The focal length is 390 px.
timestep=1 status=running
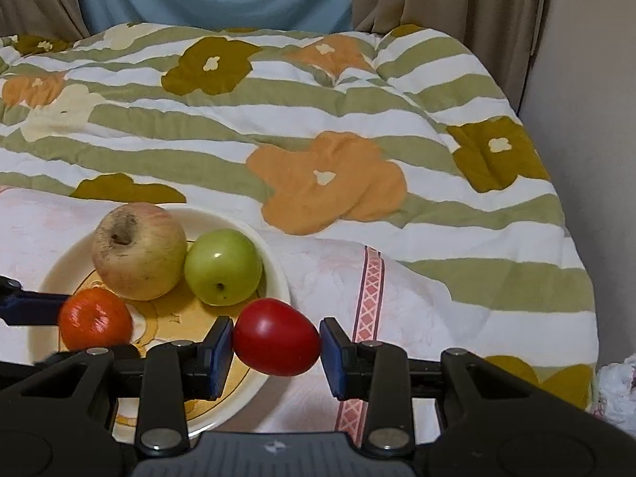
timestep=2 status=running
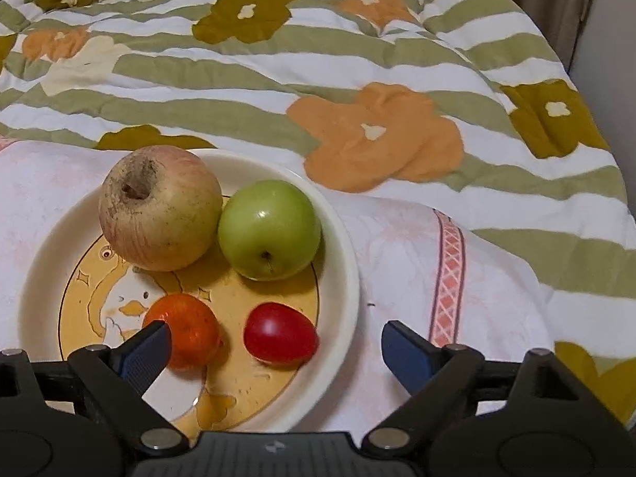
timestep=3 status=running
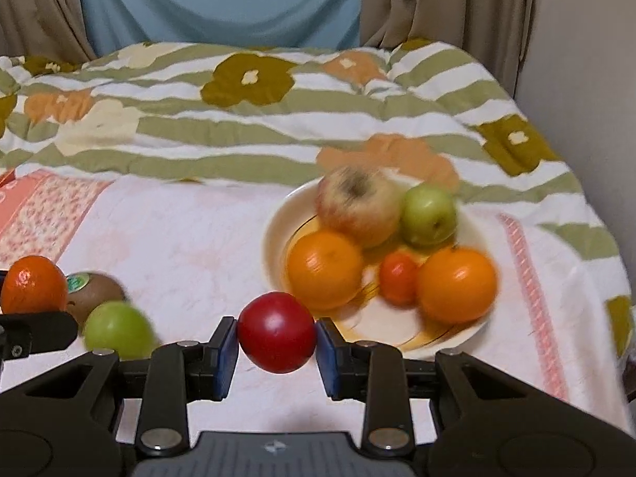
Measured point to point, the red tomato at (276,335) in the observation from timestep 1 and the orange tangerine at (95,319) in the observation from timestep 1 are 9.5 centimetres apart.
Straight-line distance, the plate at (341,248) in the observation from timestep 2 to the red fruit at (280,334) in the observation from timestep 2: 5.5 centimetres.
